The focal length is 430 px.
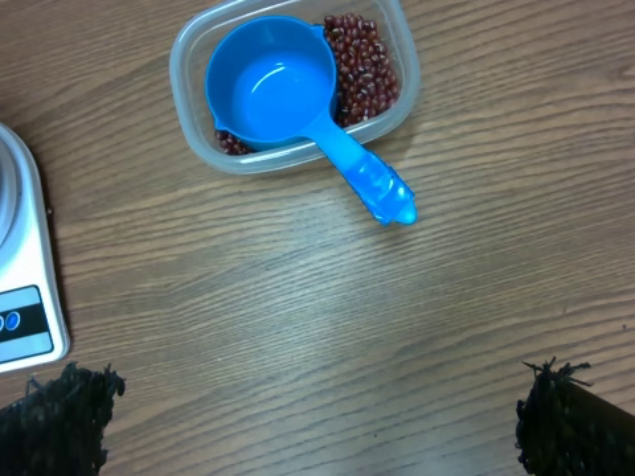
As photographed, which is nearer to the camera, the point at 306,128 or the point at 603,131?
the point at 306,128

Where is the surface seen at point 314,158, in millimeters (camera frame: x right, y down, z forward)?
(-2, -53, 283)

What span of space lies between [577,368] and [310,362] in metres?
0.197

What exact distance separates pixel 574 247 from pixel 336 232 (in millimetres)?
179

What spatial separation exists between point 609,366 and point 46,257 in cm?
43.9

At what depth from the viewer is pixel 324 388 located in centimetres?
33.0

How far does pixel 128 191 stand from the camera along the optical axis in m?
0.360

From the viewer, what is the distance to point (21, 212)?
0.343 m

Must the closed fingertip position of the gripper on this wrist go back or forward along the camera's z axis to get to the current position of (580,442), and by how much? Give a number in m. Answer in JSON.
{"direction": "back", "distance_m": 0.018}

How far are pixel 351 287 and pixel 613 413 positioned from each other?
26.4 centimetres

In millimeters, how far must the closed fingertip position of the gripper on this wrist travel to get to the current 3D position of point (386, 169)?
182

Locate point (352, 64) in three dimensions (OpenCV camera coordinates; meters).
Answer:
(0.025, -0.124, 0.305)

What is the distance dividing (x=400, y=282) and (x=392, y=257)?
0.066 ft

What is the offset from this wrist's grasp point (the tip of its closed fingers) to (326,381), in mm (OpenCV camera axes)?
(6, 76, 235)

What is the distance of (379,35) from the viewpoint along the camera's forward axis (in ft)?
0.991

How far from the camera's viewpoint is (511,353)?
317mm

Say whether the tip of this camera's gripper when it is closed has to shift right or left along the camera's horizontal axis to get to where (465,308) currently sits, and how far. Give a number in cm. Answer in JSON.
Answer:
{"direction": "right", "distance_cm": 11.1}

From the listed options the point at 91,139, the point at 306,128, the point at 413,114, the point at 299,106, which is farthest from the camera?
the point at 91,139

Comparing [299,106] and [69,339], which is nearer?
[299,106]

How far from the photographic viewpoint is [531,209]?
32.3 cm

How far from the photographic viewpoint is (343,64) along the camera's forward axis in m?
0.306

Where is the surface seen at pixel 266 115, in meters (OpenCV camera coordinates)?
(-0.037, -0.090, 0.317)

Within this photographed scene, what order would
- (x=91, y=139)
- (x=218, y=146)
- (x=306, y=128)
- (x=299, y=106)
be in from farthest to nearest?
(x=91, y=139) > (x=299, y=106) > (x=218, y=146) > (x=306, y=128)

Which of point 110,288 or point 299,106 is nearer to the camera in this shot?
point 299,106

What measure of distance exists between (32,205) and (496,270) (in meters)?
0.370

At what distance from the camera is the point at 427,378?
1.057 feet

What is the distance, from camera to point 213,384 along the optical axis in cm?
33.9
